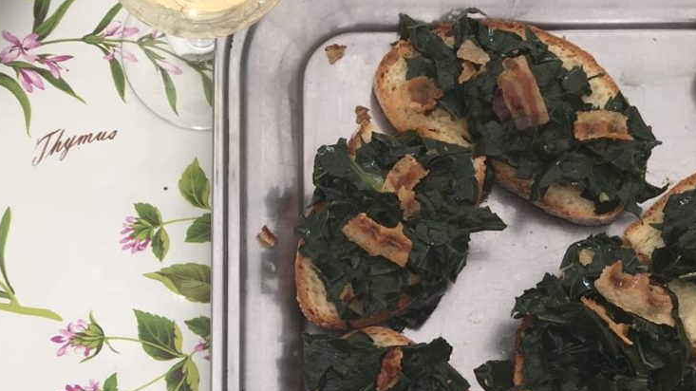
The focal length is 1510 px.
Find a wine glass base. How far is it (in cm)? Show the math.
Pixel: (168, 76)
Edge pixels: (124, 27), (212, 125)
Apparent size = sqrt((212 - 124)^2 + (125 - 27)^2) = 132 px
Real size ≈ 5.3 cm
Depth = focal length * real size / apparent size = 1510 * 5.3 / 132 = 60.6 cm
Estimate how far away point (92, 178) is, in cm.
59.9
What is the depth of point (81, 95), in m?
0.606
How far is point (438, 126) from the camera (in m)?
0.601
